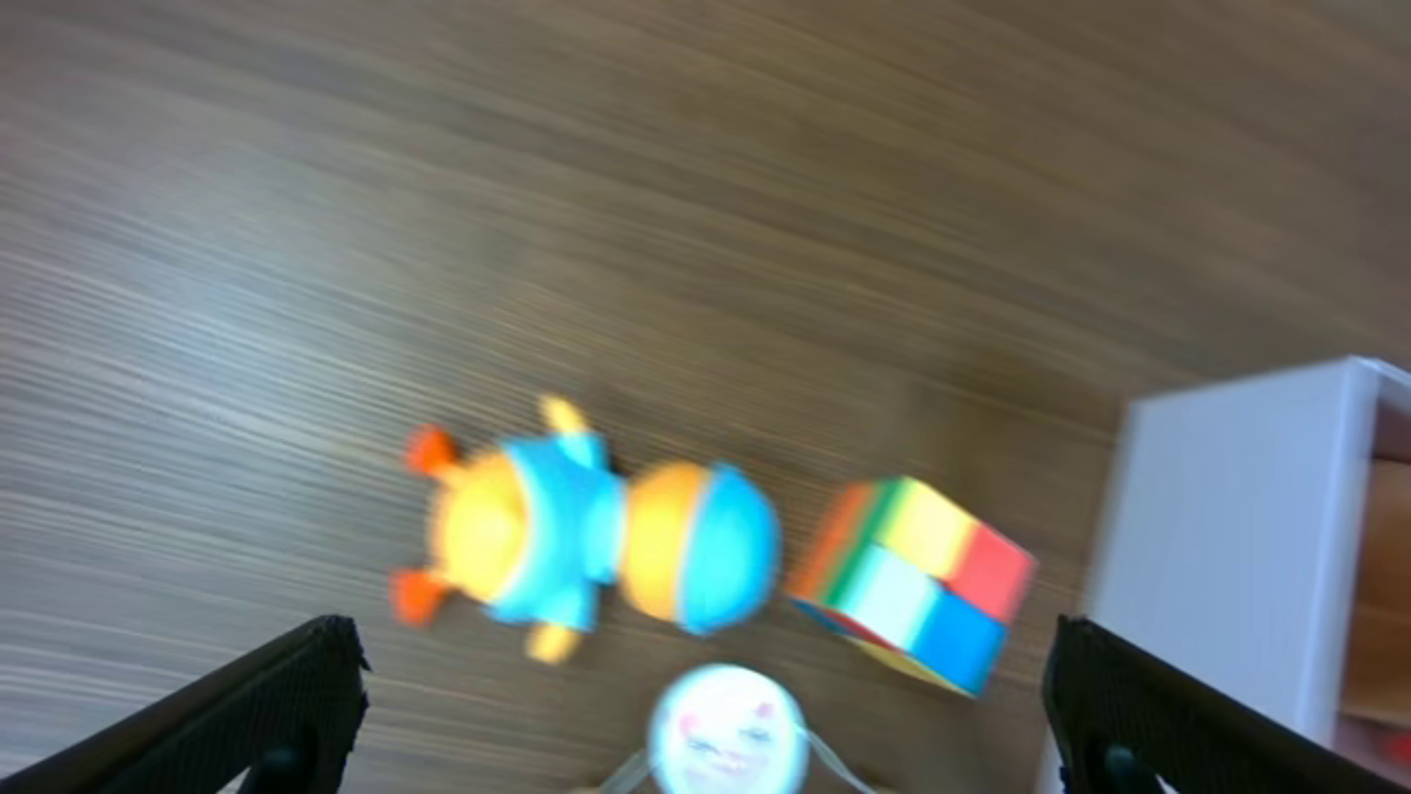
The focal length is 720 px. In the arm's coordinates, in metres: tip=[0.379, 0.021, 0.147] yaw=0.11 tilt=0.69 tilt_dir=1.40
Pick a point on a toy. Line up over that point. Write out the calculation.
Toy: at (585, 537)
Going straight down, the gripper lands at: (605, 589)
Gap right in the picture ≈ -0.008 m
Gap up in the picture ≈ 0.016 m
Picture right, in the arm's axes = (cos(yaw), sin(yaw)) = (cos(0.11), sin(0.11)) = (0.994, 0.110)
Picture up, in the arm's axes = (-sin(yaw), cos(yaw)) = (-0.110, 0.994)
Move = gap right · picture right + gap up · picture up = -0.008 · (0.994, 0.110) + 0.016 · (-0.110, 0.994) = (-0.010, 0.015) m
Target = tip + move = (0.379, 0.021) + (-0.010, 0.015) = (0.369, 0.036) m
Length of the move = √((-0.010)² + 0.015²) = 0.018 m
Lined up to begin with (within 0.02 m)? 0.018 < 0.02, so yes
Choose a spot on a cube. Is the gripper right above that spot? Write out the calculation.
Cube: at (916, 583)
Going straight down, the gripper lands at: (605, 589)
Gap right in the picture ≈ 0.094 m
Gap up in the picture ≈ 0.003 m
Picture right, in the arm's axes = (cos(yaw), sin(yaw)) = (cos(0.11), sin(0.11)) = (0.994, 0.110)
Picture up, in the arm's axes = (-sin(yaw), cos(yaw)) = (-0.110, 0.994)
Move = gap right · picture right + gap up · picture up = 0.094 · (0.994, 0.110) + 0.003 · (-0.110, 0.994) = (0.093, 0.013) m
Target = tip + move = (0.379, 0.021) + (0.093, 0.013) = (0.472, 0.034) m
Length of the move = √(0.093² + 0.013²) = 0.094 m
Lined up (within 0.02 m)? 0.094 ≥ 0.02, so no
